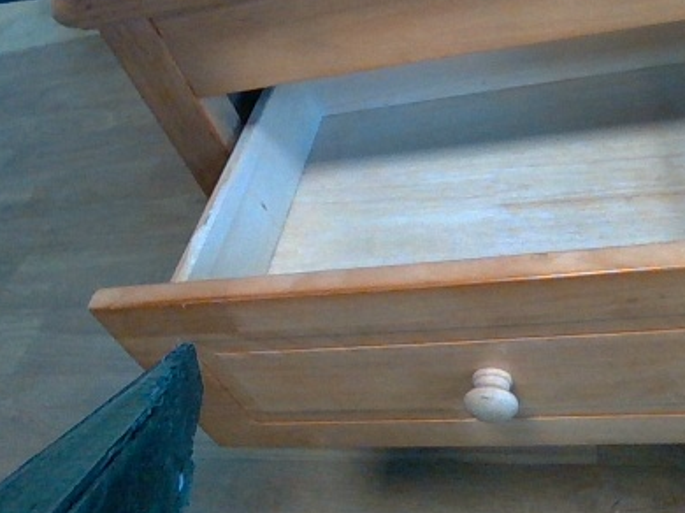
1. What's the actual width across the round knob near (489, 403)?
2.1 centimetres
2. The round knob near (489, 403) or the drawer near (601, 218): which one is nearer the camera?
The round knob
